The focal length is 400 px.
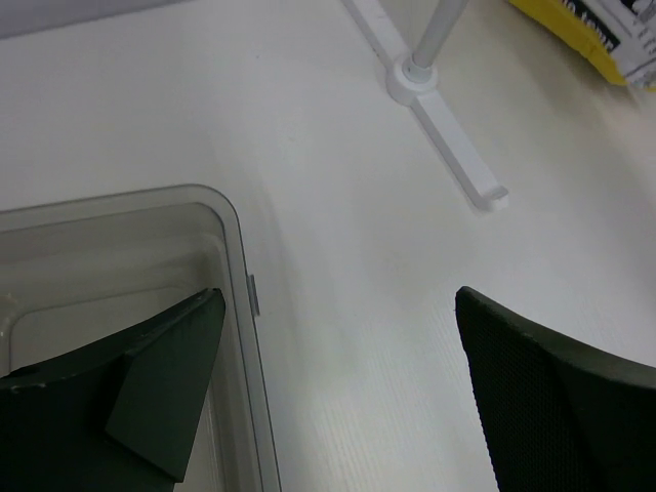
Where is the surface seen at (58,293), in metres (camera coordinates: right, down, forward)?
(-0.273, 0.047, 0.393)

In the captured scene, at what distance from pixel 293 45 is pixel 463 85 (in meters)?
0.215

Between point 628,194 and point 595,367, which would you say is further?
point 628,194

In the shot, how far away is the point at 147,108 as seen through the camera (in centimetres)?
45.2

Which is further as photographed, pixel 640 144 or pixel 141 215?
pixel 640 144

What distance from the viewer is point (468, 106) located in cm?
48.6

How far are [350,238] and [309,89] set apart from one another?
188 millimetres

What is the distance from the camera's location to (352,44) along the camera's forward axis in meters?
0.495

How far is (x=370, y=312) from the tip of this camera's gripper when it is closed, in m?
0.273

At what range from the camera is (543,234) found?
45.3 centimetres

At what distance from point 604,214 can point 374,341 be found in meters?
0.312

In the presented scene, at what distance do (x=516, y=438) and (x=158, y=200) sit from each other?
32.0cm

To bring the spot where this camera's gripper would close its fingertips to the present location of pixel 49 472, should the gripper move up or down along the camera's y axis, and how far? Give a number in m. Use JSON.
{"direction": "down", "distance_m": 0.019}

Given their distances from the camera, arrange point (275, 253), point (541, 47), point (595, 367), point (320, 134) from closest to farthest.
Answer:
point (595, 367)
point (275, 253)
point (320, 134)
point (541, 47)

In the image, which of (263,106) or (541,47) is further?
(541,47)

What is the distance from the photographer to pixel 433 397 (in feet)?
1.311

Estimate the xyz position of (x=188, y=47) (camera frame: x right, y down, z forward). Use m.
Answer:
(-0.174, -0.238, 0.475)

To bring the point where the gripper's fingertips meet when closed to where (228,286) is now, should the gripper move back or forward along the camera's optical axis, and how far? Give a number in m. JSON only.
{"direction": "forward", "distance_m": 0.188}

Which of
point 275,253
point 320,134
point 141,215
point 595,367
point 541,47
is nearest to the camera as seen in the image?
point 595,367

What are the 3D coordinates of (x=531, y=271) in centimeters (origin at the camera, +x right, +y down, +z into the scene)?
(21.9, 2.7, 44.1)

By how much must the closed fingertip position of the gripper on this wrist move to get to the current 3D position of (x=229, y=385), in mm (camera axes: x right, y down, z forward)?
(-100, 114, 231)

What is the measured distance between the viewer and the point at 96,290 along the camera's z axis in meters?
0.399

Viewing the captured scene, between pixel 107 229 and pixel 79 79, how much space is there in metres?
0.222

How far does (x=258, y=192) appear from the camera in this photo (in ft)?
1.437

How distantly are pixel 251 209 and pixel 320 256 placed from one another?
0.090 m

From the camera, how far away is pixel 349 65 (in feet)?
1.597

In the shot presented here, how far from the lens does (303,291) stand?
0.415m
